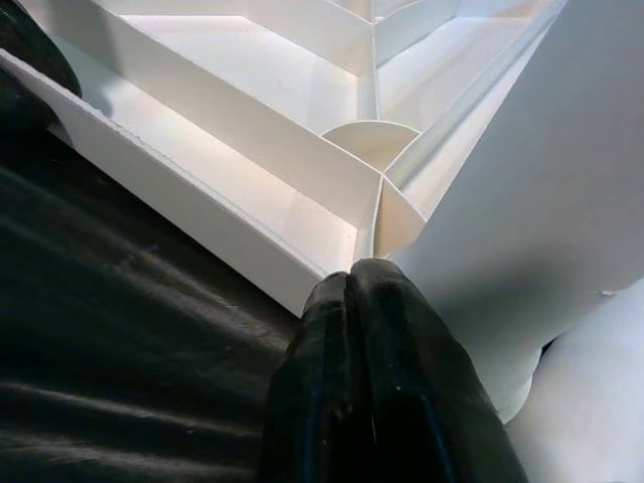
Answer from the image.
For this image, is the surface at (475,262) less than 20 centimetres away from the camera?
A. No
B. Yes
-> B
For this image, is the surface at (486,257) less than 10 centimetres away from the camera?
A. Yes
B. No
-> A
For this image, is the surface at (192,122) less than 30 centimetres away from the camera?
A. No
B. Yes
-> B
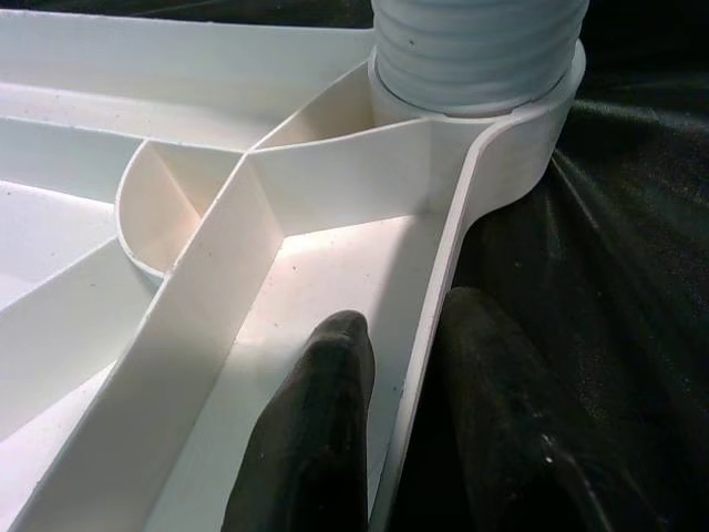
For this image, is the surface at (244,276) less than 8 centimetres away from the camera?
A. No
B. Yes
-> A
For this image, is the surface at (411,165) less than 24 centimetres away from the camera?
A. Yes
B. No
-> A
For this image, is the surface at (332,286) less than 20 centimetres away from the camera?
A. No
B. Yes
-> B
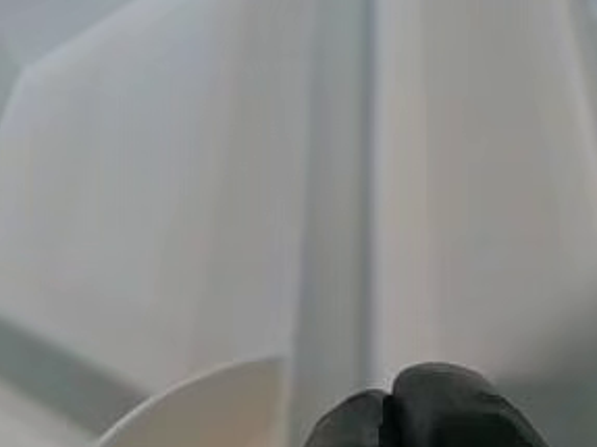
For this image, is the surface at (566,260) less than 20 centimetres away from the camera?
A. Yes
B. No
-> A
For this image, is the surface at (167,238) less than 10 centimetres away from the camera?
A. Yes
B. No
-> B
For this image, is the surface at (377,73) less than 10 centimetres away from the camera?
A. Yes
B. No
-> B
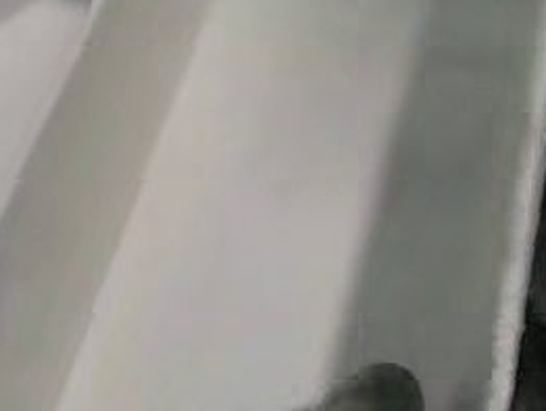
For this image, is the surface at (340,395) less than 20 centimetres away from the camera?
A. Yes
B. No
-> A
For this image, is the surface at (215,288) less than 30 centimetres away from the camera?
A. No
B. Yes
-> B
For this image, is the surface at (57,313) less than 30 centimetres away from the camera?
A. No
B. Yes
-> B
